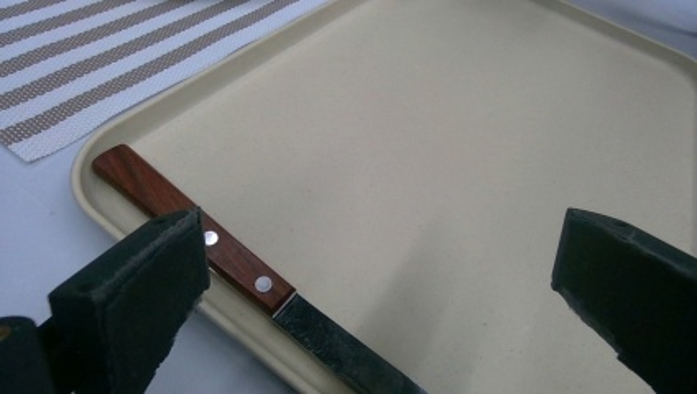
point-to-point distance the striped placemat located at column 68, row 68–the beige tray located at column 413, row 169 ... 19.1 centimetres
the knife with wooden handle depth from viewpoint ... 14.5 centimetres
